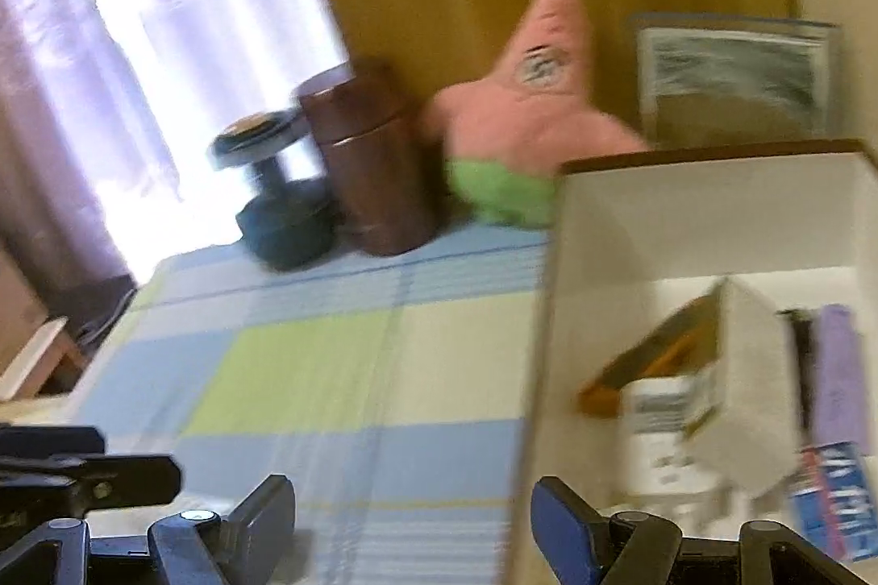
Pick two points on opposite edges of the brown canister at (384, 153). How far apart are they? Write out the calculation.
True size ≈ 9.8 cm
Edge pixels: (328, 175), (419, 140)
Size in pixels = √((419 - 328)² + (175 - 140)²) = 97 px
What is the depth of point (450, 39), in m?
0.574
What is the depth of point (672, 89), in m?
0.526
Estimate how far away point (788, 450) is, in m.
0.261
